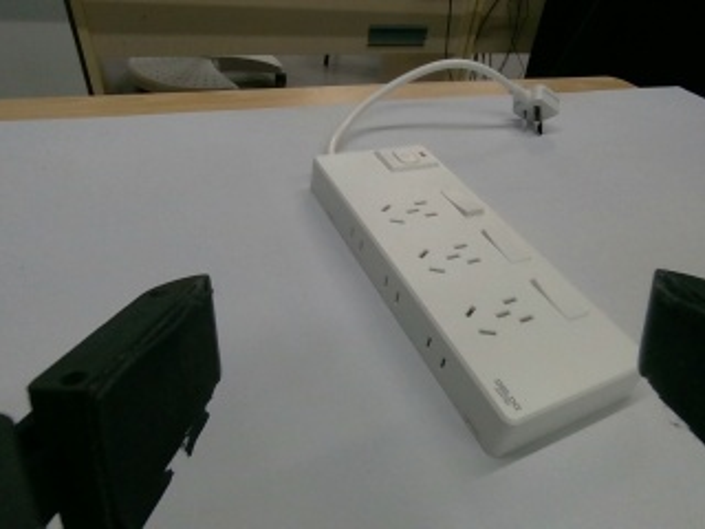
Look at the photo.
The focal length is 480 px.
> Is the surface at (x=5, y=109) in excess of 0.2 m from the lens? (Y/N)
Y
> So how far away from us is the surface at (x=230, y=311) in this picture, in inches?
around 9.5 in
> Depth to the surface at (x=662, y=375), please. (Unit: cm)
around 8.3 cm
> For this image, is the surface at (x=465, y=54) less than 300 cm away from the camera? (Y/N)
Y
